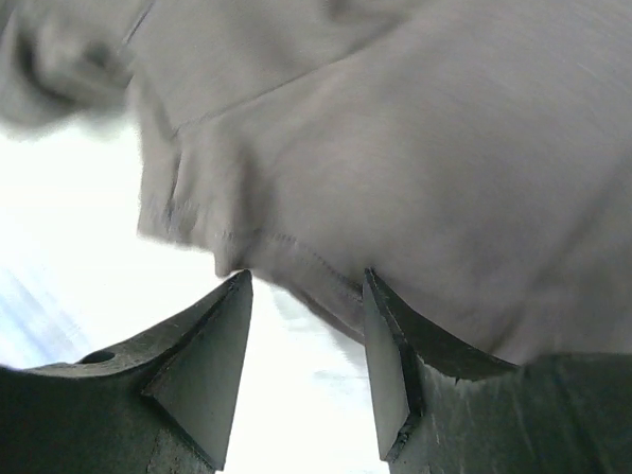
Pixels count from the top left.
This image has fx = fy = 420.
How far is the cloth at (418, 137) from where the picture was taken in millimeters? Digits only. 120
How far is the spot at pixel (146, 42) from where the picture was taken in millimeters? Digits only. 141
How far is the spot at pixel (208, 297) from where the picture was taken in millimeters? Digits only. 117
How far is the spot at pixel (626, 277) from where the picture was taken in millimeters? Digits only. 111
How far is the spot at pixel (424, 23) from where the picture was taken in millimeters? Digits only. 109
How far is the spot at pixel (143, 86) from where the picture was taken in millimeters? Digits only. 147
camera to the spot at pixel (84, 371) longer than camera to the spot at pixel (207, 86)? Nope
Report the point-to-point distance between the spot at pixel (84, 371) and the cloth at (418, 137). I need it in millimeters. Digits only. 99
